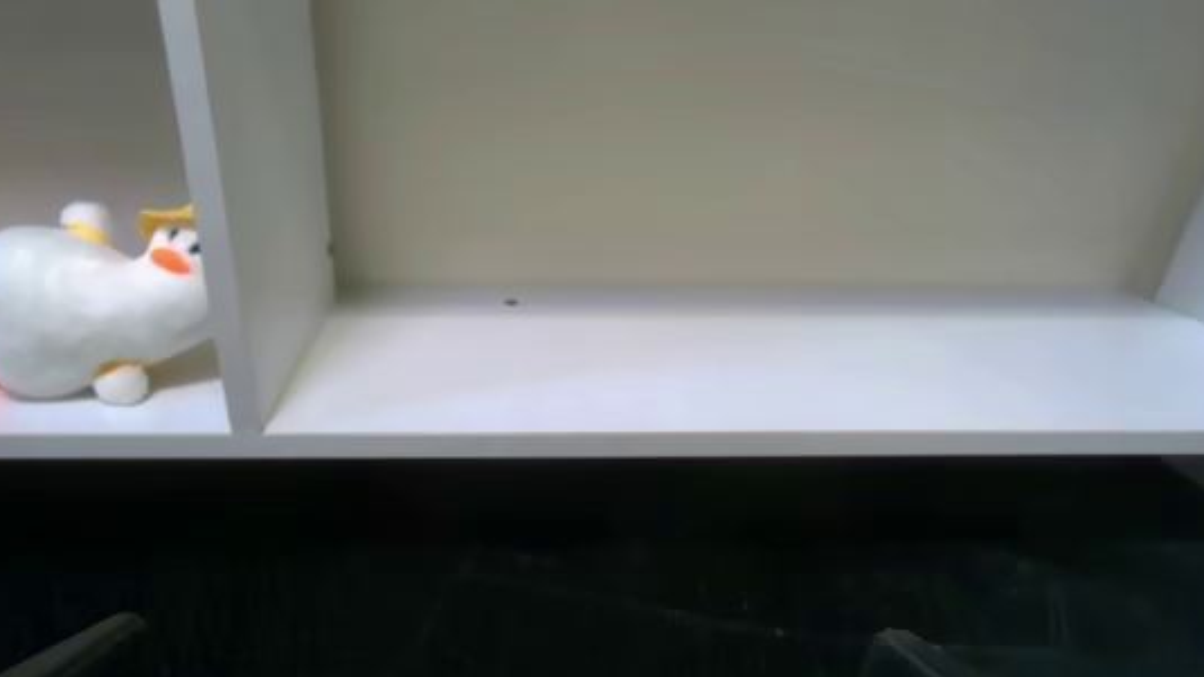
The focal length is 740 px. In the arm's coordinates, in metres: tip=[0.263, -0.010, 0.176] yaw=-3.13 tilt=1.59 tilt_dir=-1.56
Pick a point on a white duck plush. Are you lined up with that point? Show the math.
White duck plush: at (79, 311)
Going straight down, the gripper lands: below the image
Gap right in the image: about -0.188 m
Gap up in the image: about 0.220 m
Image right, in the arm's axes = (cos(yaw), sin(yaw)) = (cos(-3.13), sin(-3.13)) = (-1.000, -0.012)
Image up, in the arm's axes = (-sin(yaw), cos(yaw)) = (0.012, -1.000)
Move = gap right * image right + gap up * image up = -0.188 * (-1.000, -0.012) + 0.220 * (0.012, -1.000) = (0.191, -0.218) m
Target = tip + move = (0.263, -0.010) + (0.191, -0.218) = (0.454, -0.228) m
Length of the move = sqrt(0.191^2 + (-0.218)^2) = 0.290 m
Lined up (within 0.02 m)? 0.290 >= 0.02, so no
